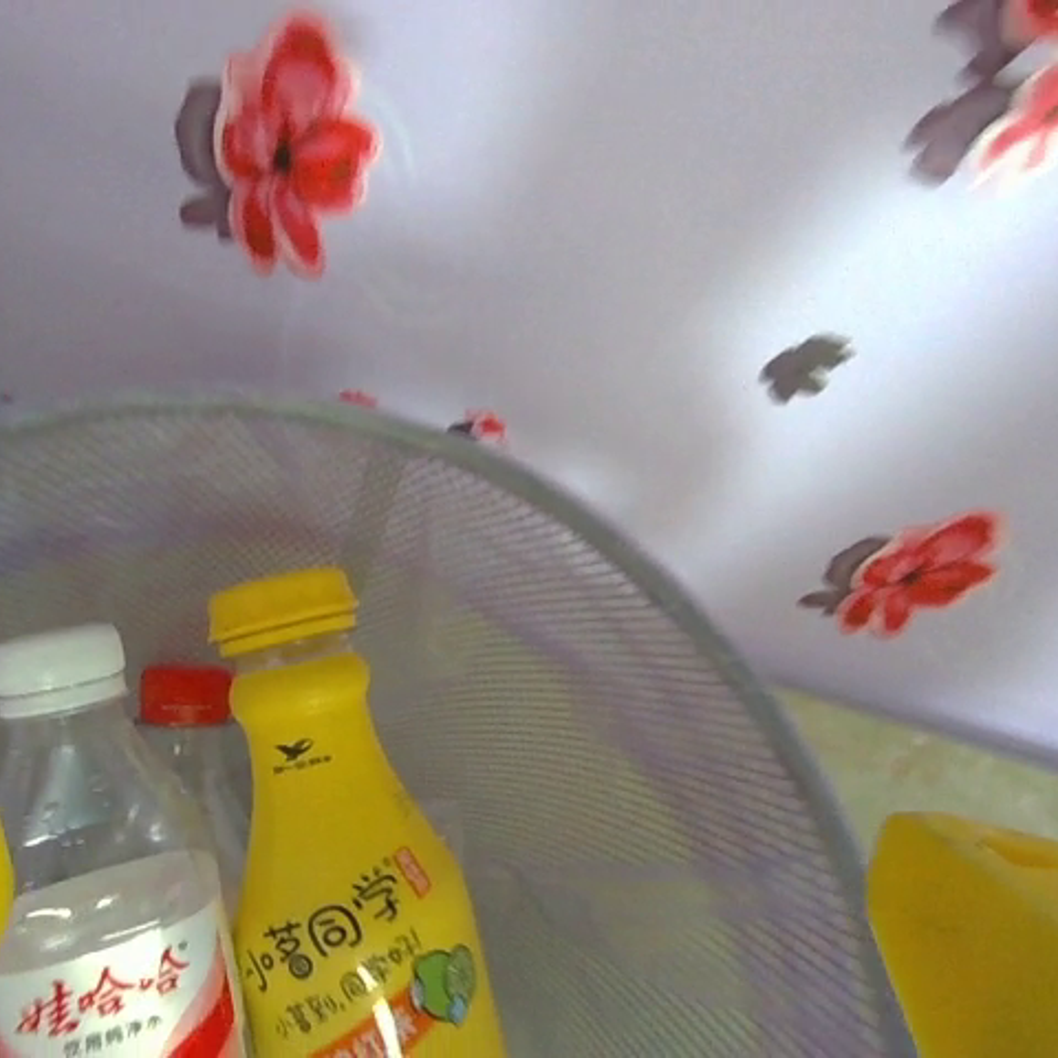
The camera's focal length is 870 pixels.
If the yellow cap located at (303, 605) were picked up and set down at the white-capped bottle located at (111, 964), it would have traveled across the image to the left.
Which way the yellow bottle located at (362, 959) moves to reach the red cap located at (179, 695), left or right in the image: left.
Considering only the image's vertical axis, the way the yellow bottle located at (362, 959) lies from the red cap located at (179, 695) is down.
